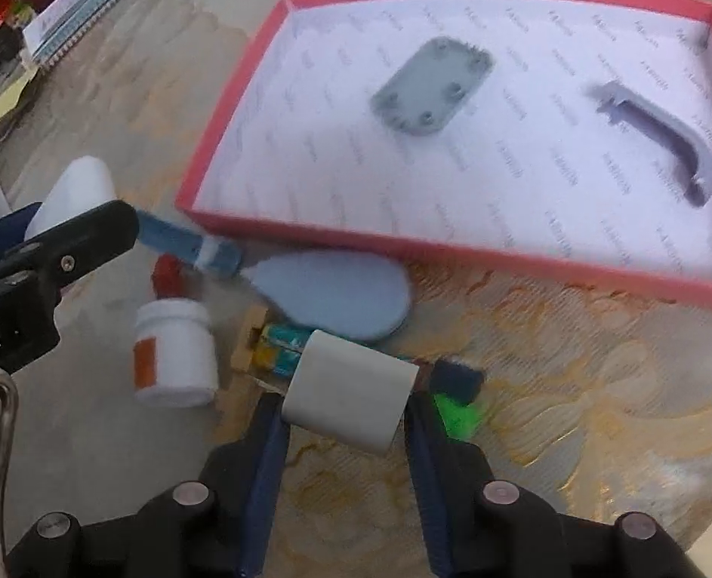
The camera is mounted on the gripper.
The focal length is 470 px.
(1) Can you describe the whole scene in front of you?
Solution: My black gripper jaws are around an off-white block above a patterned, gold-and-grey surface. Behind it are a small white bottle, a pale blue teardrop-shaped piece and some other small colourful items. At the top is a shallow red-edged box with a white printed lining, holding a flat grey plate and a curved greyish-purple piece.
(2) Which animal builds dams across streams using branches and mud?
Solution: The beaver
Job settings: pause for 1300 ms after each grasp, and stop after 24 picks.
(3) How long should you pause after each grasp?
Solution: I should pause for 1300 ms after each grasp.
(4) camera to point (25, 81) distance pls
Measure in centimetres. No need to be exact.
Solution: 40cm
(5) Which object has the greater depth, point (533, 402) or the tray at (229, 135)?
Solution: the tray at (229, 135)
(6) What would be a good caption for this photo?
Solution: A robot gripper with an off-white block beside a red-edged box and scattered small parts.
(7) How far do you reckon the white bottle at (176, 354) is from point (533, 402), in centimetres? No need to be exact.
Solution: 15cm
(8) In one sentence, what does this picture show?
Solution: It shows my black gripper at an off-white block over a patterned surface, with assorted small objects and an open red-rimmed box holding two pieces.
